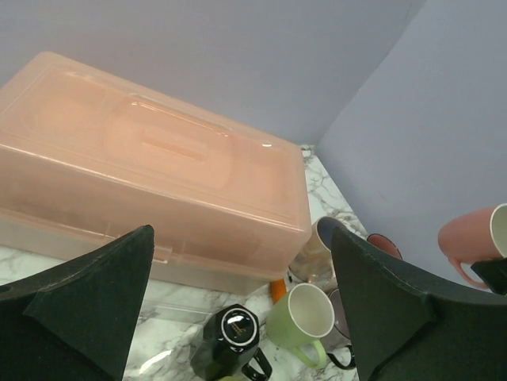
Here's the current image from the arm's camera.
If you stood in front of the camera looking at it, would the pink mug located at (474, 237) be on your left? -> yes
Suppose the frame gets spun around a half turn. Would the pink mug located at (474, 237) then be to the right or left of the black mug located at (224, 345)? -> left
